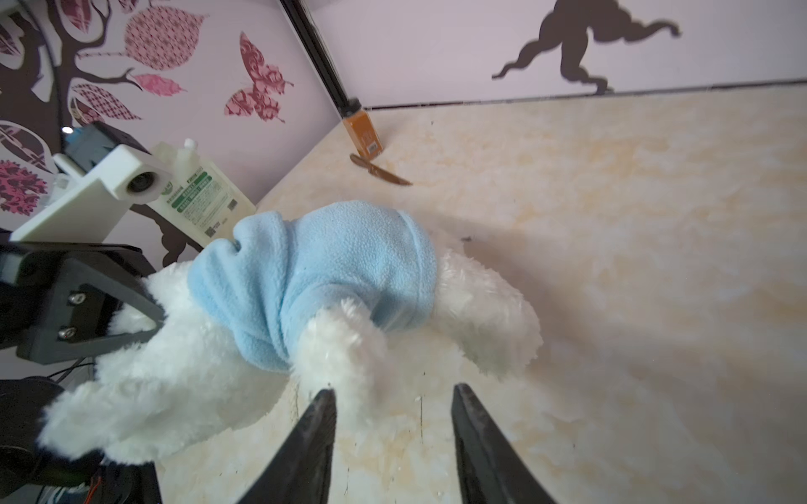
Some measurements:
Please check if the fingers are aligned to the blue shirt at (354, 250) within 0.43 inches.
Nope
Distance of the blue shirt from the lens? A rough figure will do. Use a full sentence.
The blue shirt has a depth from the camera of 6 inches.
